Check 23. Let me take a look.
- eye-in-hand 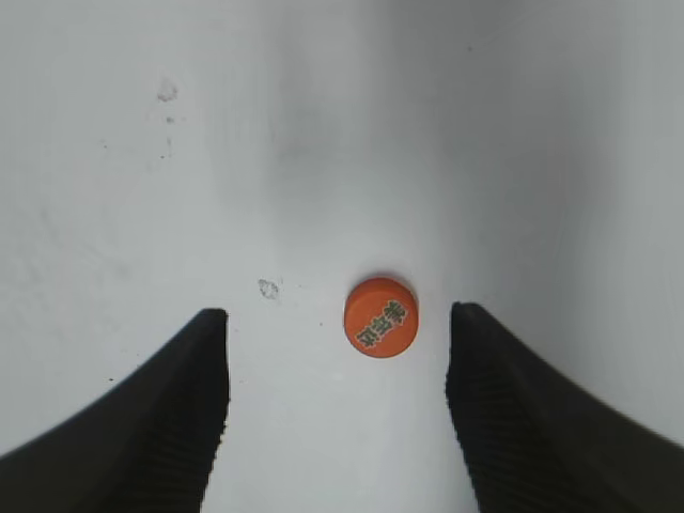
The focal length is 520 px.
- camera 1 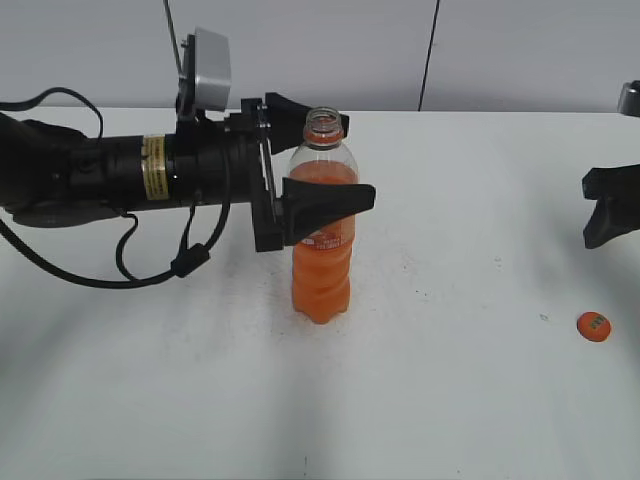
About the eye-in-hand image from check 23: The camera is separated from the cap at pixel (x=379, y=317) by 19.9 centimeters.
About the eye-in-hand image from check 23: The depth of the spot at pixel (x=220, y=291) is 21.5 centimeters.
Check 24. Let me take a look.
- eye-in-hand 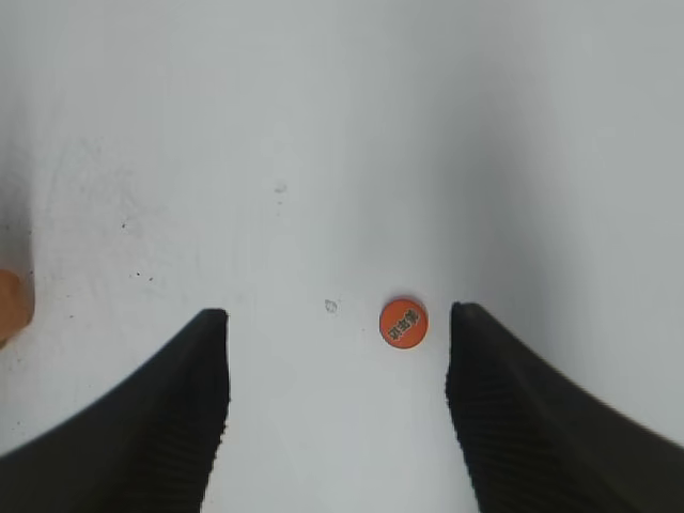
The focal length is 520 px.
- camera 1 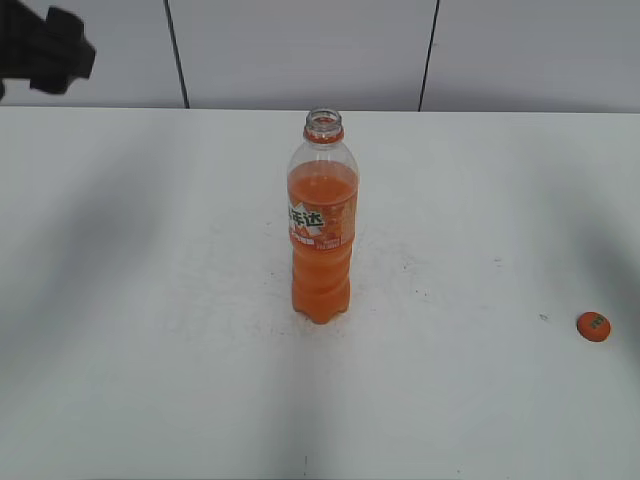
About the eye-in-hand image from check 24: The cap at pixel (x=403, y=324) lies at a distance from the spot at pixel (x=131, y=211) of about 19.6 centimeters.
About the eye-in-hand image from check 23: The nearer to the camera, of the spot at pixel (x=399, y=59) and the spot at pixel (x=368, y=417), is the spot at pixel (x=399, y=59).
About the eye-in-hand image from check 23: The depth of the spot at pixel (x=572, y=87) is 18.3 centimeters.
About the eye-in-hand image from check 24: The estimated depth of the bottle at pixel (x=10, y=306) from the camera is 34.7 centimeters.
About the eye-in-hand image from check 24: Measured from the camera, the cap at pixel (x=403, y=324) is 31.1 centimeters away.
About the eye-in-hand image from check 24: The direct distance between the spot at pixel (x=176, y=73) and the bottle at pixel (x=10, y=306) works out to 18.9 centimeters.
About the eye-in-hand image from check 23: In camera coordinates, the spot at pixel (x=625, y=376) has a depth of 20.7 centimeters.
